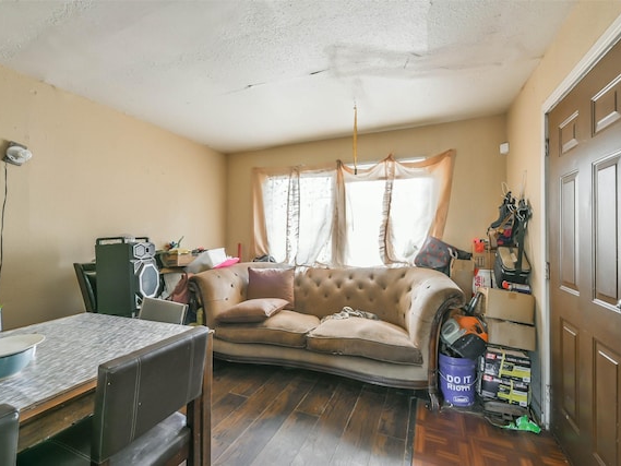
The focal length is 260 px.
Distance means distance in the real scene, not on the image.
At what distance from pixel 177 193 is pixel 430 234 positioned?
118 inches

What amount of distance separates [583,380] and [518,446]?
0.60 m

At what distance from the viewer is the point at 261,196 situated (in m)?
3.69

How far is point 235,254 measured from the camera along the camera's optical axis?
13.1 ft

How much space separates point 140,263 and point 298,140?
2.26 meters

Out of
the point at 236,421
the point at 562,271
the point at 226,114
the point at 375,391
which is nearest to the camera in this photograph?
the point at 562,271

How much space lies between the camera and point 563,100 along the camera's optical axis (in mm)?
1480

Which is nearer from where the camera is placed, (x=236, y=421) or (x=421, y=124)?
(x=236, y=421)

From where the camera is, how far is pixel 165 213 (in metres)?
3.14

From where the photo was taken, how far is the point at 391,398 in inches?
79.7

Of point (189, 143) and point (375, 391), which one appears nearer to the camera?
point (375, 391)

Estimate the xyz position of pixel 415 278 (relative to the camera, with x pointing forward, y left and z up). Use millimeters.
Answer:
(2477, -995, -434)

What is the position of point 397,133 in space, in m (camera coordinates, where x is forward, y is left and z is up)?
(3.03, -1.01, 1.15)

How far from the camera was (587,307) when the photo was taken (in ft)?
4.06

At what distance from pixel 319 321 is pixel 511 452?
1595mm

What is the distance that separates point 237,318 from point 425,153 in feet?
8.54

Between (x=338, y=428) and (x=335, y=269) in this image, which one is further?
(x=335, y=269)

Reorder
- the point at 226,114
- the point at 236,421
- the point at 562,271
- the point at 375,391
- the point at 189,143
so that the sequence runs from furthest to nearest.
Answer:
the point at 189,143
the point at 226,114
the point at 375,391
the point at 236,421
the point at 562,271

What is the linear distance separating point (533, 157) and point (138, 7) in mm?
2673

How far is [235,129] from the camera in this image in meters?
3.10

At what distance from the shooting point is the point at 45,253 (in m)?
2.22

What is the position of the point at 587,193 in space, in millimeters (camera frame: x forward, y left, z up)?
(1235, -1335, 190)

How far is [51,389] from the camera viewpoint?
87 centimetres
